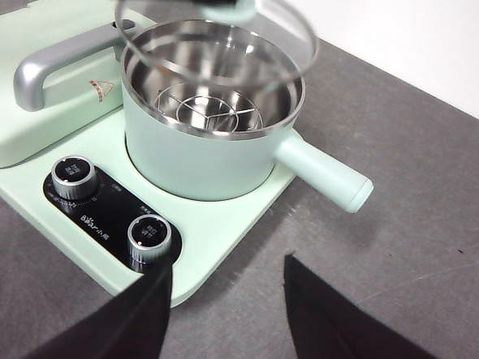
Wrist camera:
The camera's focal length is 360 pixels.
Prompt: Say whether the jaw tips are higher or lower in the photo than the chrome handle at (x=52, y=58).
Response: Lower

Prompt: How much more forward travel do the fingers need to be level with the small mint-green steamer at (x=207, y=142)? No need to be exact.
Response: About 16 centimetres

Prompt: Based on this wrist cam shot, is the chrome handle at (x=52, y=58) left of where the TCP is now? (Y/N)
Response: Y

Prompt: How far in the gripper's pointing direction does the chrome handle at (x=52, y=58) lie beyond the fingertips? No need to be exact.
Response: About 22 centimetres

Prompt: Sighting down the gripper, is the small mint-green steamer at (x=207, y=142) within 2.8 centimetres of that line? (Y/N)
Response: Y

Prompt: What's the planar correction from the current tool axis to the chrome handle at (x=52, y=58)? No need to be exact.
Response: Left 15 centimetres, then up 6 centimetres

